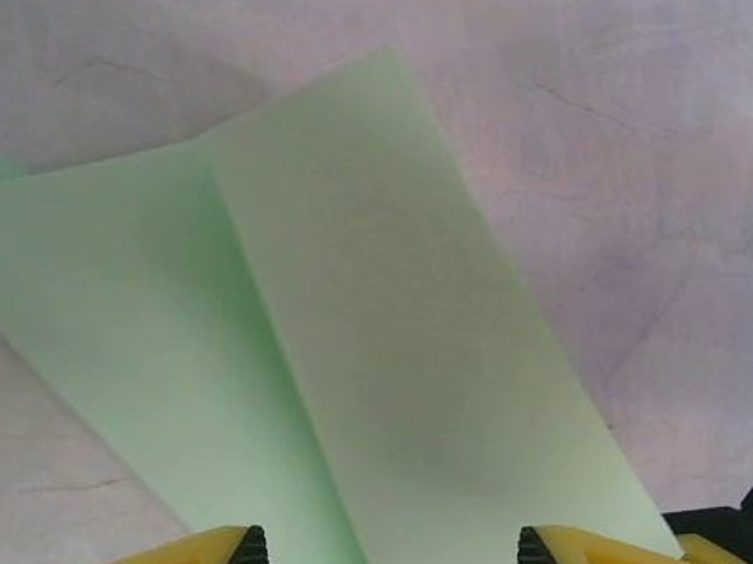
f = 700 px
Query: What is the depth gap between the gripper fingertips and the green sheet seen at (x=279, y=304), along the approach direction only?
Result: Approx. 2.1 in
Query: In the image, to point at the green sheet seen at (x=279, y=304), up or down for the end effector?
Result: Up
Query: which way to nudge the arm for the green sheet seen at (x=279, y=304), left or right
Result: Left
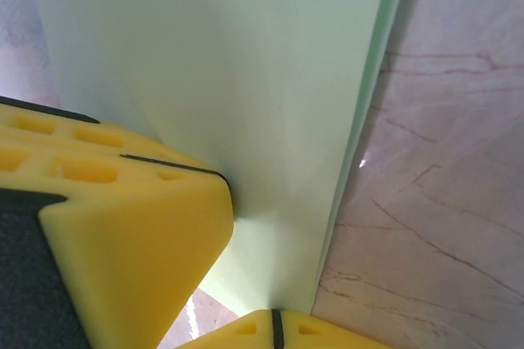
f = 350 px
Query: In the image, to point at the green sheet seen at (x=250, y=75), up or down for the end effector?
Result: Up
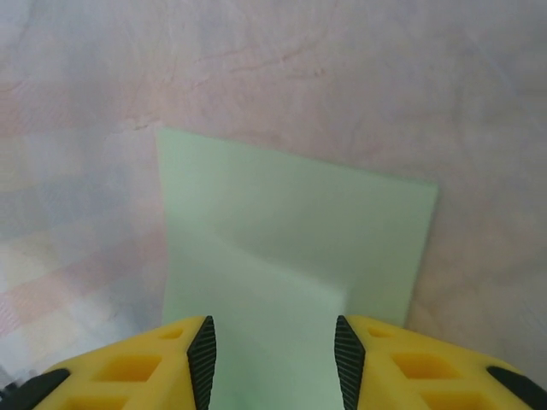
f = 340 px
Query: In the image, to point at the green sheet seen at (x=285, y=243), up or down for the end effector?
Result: Up
